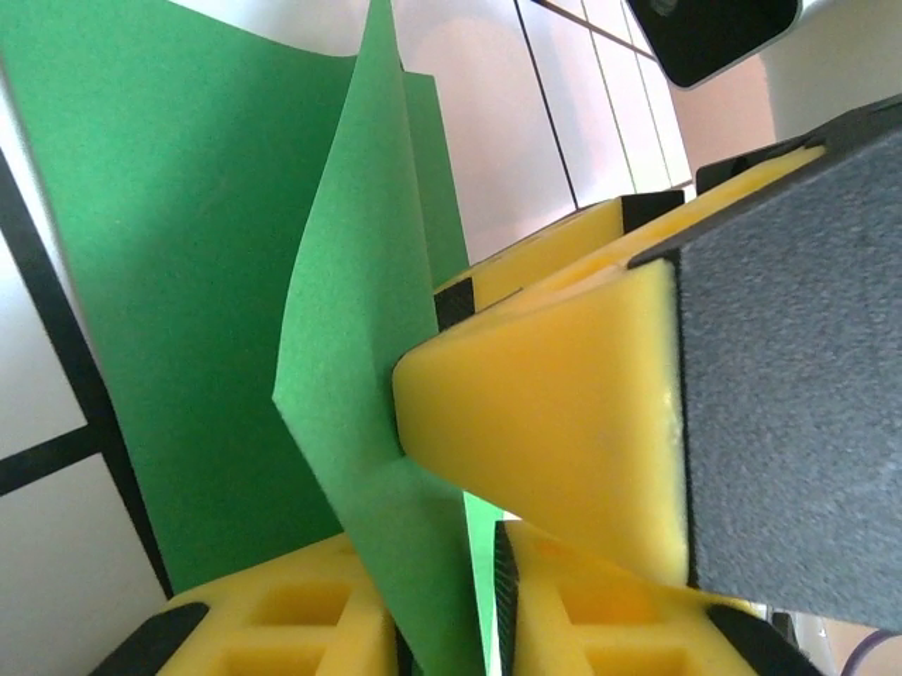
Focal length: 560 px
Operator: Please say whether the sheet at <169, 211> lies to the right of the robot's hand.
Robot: No
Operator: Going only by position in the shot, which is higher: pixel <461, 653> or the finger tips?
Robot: The finger tips
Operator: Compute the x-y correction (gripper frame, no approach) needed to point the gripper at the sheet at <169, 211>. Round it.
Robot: 5cm left, 5cm up
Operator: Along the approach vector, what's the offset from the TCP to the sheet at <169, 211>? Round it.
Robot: 2cm
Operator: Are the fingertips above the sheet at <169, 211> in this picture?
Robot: No
